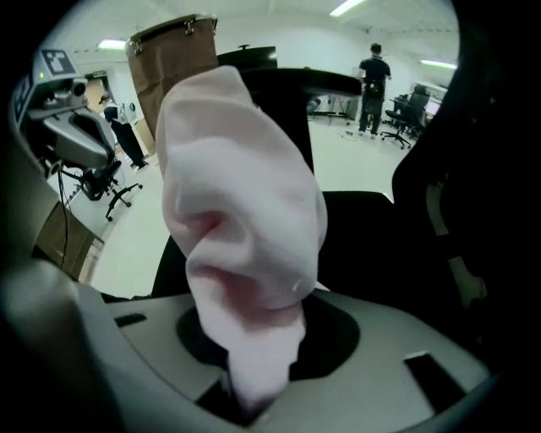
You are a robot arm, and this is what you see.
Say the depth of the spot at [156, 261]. The distance from the camera to the spot at [156, 261] is 27.5in.
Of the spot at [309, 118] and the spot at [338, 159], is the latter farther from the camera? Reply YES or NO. NO
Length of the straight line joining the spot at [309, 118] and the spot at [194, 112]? A straight line from the spot at [309, 118] to the spot at [194, 112] would be 135.2in long.
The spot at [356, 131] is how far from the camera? Looking through the camera, the spot at [356, 131] is about 75.0in away.
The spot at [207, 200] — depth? The distance from the camera to the spot at [207, 200] is 3.8in.
